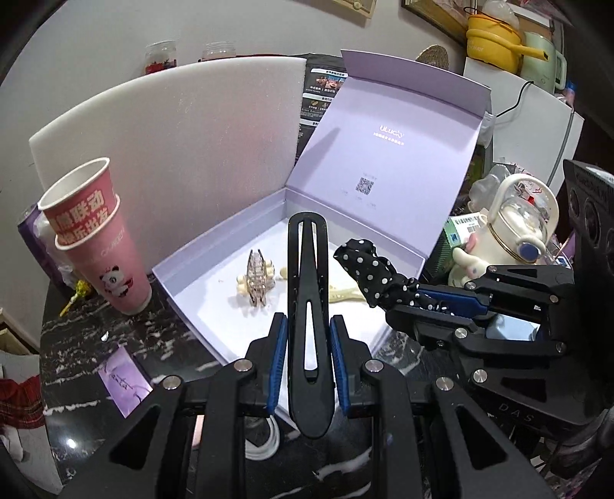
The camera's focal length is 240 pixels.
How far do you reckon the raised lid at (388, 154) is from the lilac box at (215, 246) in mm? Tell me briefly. 252 mm or so.
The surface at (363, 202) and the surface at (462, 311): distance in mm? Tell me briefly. I'd say 199 mm.
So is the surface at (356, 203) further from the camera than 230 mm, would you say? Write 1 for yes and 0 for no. 1
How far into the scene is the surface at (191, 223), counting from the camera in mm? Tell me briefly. Estimated at 276 mm.
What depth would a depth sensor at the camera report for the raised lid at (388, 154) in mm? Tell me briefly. About 273 mm from the camera.
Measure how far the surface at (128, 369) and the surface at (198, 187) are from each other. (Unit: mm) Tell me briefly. Straight line: 224 mm.
